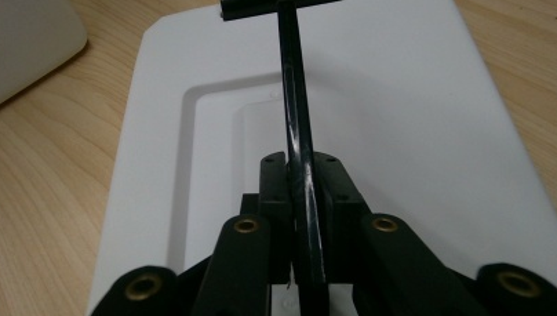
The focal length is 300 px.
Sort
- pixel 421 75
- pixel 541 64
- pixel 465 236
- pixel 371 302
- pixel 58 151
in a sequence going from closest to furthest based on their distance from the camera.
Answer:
pixel 371 302
pixel 465 236
pixel 421 75
pixel 541 64
pixel 58 151

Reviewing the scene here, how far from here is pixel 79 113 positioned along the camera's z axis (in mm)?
195

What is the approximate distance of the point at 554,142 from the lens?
141 mm

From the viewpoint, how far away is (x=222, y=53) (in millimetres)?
162

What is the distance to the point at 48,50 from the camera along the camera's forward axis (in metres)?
0.200

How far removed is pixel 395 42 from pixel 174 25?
0.125 metres

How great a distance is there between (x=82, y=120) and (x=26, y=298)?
0.105m

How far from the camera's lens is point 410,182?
11.1cm

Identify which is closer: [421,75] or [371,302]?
[371,302]

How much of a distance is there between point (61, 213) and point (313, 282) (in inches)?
6.30

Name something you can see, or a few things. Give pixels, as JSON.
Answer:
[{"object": "black bracket", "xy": [280, 3]}]

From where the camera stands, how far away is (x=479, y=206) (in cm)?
10.0

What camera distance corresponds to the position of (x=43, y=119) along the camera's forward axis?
0.648ft

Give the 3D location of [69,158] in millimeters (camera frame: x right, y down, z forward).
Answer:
(-129, 0, 180)

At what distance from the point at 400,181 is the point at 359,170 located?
0.053 ft

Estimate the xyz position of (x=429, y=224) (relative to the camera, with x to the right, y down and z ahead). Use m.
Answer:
(0.050, 0.022, 0.100)

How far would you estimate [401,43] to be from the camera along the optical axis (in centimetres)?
15.1

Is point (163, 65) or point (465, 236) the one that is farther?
point (163, 65)
